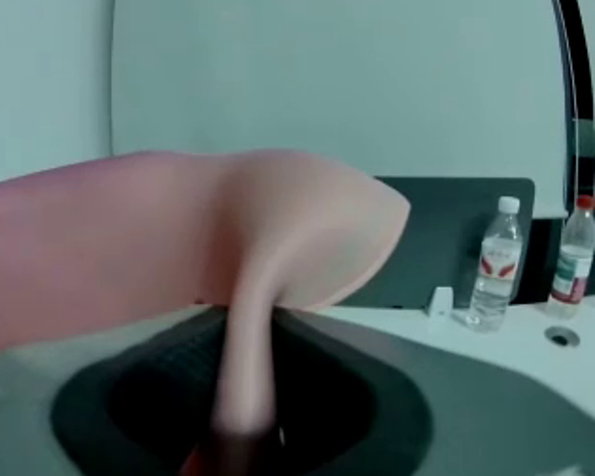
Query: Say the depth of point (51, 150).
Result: around 53.9 cm
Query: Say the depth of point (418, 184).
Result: around 47.0 cm
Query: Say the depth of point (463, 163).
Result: around 63.6 cm
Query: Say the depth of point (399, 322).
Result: around 53.1 cm
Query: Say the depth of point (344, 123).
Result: around 63.0 cm
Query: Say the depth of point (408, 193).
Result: around 47.8 cm
